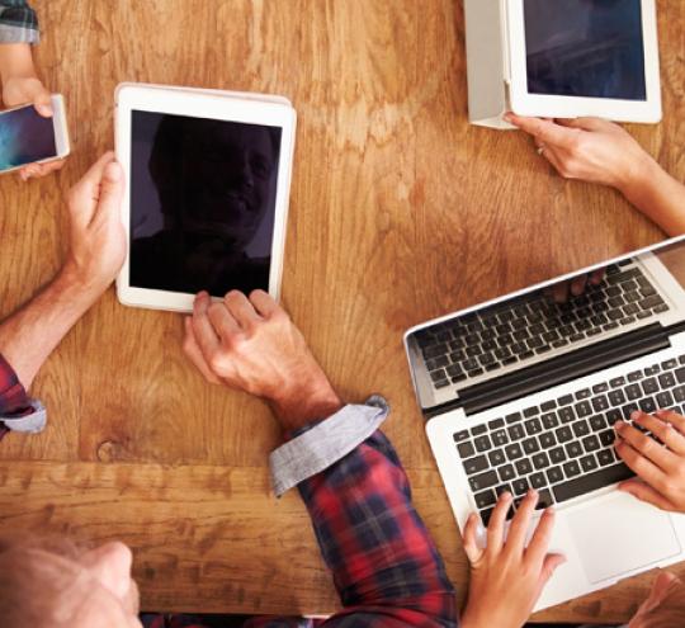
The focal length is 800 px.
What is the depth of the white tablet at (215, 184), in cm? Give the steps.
Endpoints: (187, 87), (187, 313)
Physical span ≈ 26.9 cm
Span in the image = 313 − 87 = 226 px
Distance from the camera = focal length × physical span ÷ span in the image = 800 × 26.9 ÷ 226 = 95.2 cm
